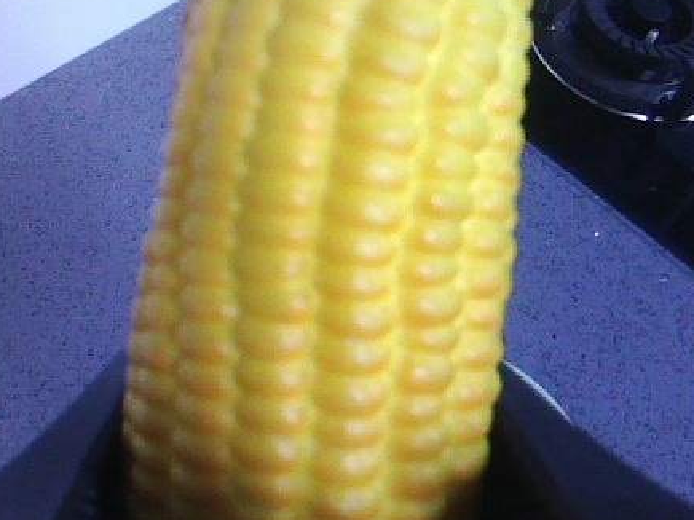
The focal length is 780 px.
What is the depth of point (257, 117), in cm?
8.3
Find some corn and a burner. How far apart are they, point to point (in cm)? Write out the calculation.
Corn: pixel (316, 338), depth ~ 8.3 cm
Burner: pixel (630, 32), depth ~ 60.9 cm
Gap in the image plane ~ 29.1 cm
Depth gap = 60.9 - 8.3 = 52.6 cm
Straight-line distance = sqrt(gap in the image plane**2 + depth gap**2) = sqrt(29.1**2 + 52.6**2) = 60.1 cm
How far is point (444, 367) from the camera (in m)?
0.089
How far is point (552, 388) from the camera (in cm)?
48.3
